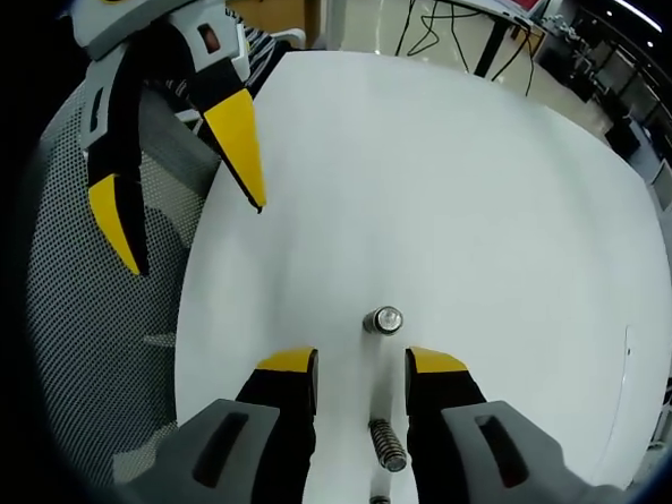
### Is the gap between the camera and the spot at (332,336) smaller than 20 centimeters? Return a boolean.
true

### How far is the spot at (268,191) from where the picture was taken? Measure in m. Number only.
0.206

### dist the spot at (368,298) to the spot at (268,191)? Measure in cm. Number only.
12.7

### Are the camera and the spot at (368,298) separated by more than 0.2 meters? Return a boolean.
false

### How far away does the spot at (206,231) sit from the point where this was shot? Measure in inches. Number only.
7.7

